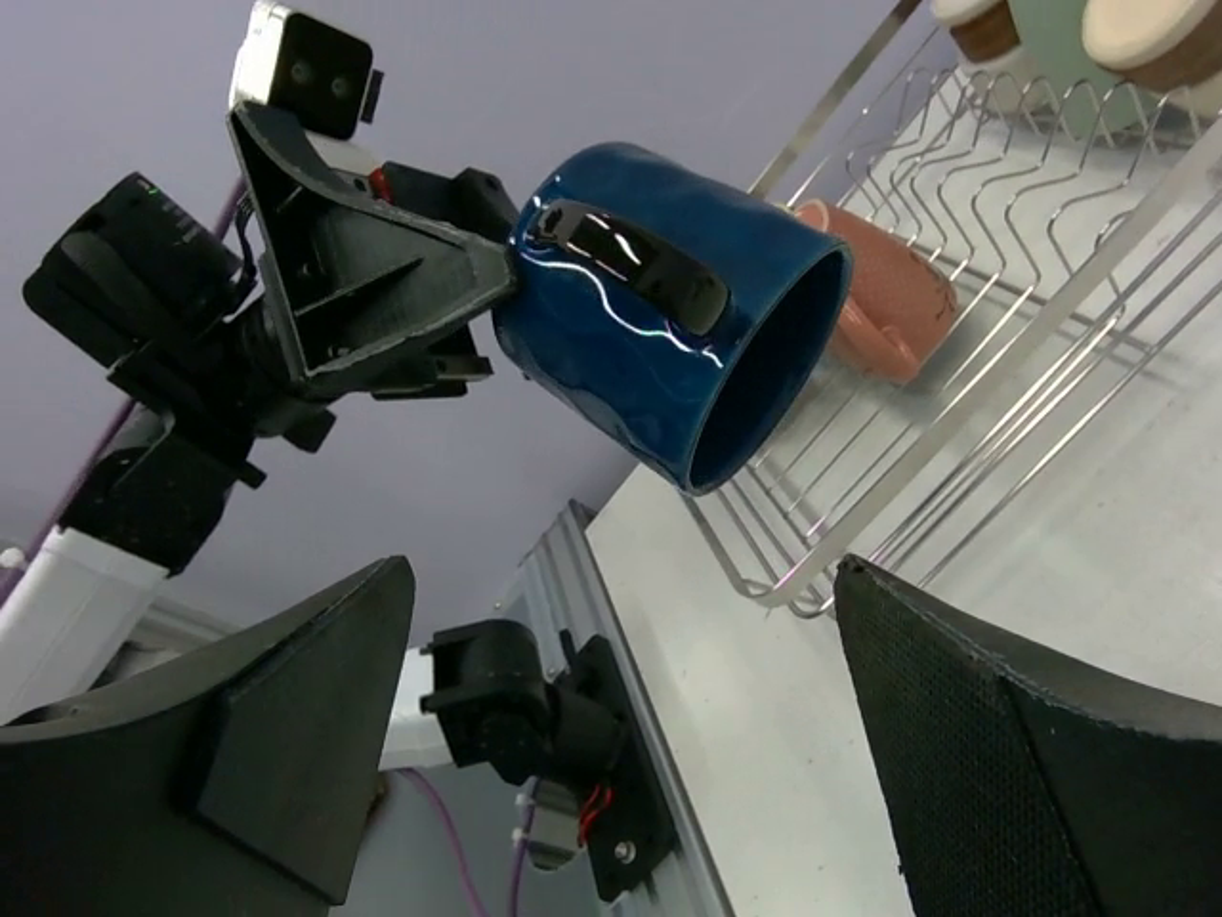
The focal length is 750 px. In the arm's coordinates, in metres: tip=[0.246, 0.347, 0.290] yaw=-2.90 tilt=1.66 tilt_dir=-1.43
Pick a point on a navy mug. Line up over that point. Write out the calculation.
Navy mug: pixel (669, 316)
Going straight down, the gripper lands at: (1188, 891)
Gap right in the picture ≈ 0.017 m (measured in the arm's xy plane; from this camera angle, the point appears left of the landing spot)
Gap up in the picture ≈ 0.073 m
Picture right, in the arm's axes = (cos(yaw), sin(yaw)) = (cos(-2.90), sin(-2.90)) = (-0.971, -0.239)
Picture up, in the arm's axes = (-sin(yaw), cos(yaw)) = (0.239, -0.971)
Move = gap right × picture right + gap up × picture up = 0.017 × (-0.971, -0.239) + 0.073 × (0.239, -0.971) = (0.001, -0.075) m
New position = tip + move = (0.246, 0.347) + (0.001, -0.075) = (0.247, 0.272) m
Distance to move = √(0.001² + (-0.075)²) = 0.075 m
Lined up before the move (within 0.02 m)? 0.075 ≥ 0.02, so no
